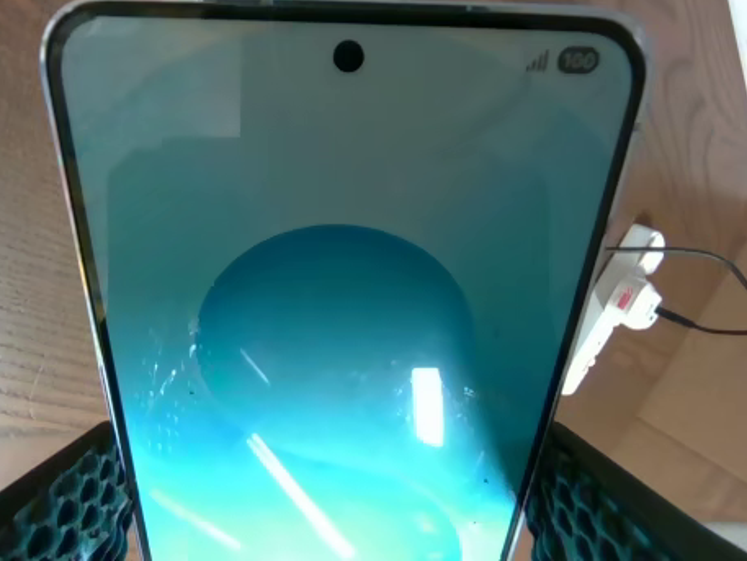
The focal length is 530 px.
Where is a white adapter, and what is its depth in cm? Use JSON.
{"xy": [621, 301], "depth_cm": 55.1}
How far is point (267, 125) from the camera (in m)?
0.067
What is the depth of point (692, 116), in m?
0.578
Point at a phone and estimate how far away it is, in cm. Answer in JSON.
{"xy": [342, 159], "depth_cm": 6.8}
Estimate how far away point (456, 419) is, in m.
0.084
